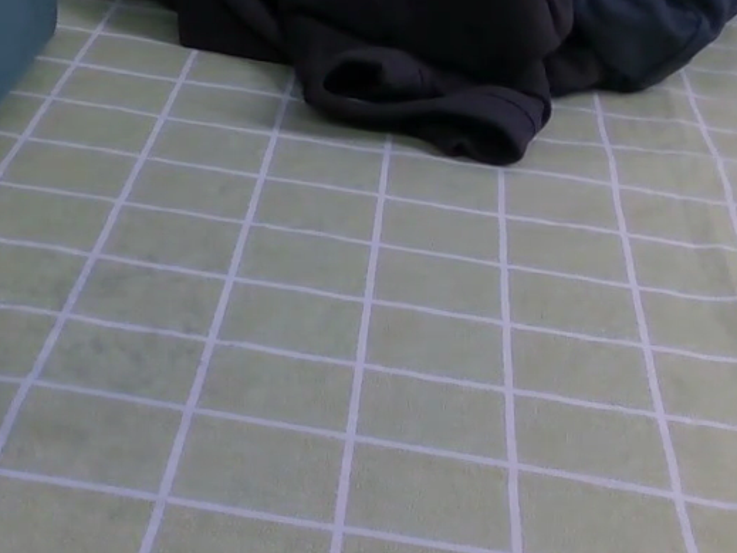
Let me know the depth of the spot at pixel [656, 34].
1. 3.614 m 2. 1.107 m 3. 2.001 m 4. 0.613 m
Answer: 4
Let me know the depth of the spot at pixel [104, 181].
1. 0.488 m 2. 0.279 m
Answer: 1
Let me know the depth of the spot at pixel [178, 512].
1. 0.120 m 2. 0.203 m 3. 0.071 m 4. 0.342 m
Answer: 4
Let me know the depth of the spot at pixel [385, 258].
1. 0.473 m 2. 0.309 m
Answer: 1
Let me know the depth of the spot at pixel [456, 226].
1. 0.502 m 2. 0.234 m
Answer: 1
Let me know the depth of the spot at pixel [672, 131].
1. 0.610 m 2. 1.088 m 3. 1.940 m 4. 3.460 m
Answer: 1
